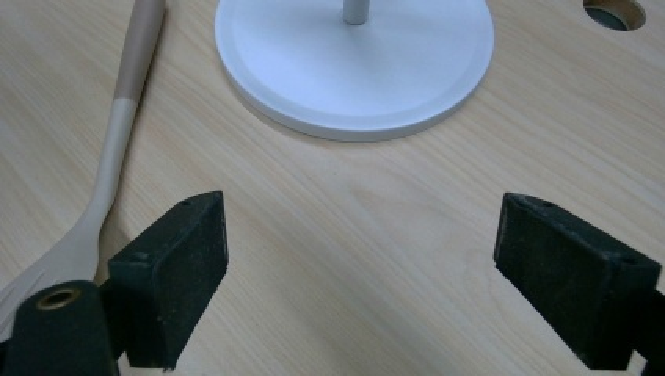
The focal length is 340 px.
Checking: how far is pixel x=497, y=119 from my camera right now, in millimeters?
About 235 mm
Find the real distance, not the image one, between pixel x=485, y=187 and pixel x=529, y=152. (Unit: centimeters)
About 4.3 cm
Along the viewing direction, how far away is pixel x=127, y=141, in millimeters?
About 217 mm
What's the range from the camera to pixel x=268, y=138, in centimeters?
About 22.4 cm
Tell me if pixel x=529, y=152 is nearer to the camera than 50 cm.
Yes
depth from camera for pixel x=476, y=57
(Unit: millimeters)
About 243 mm
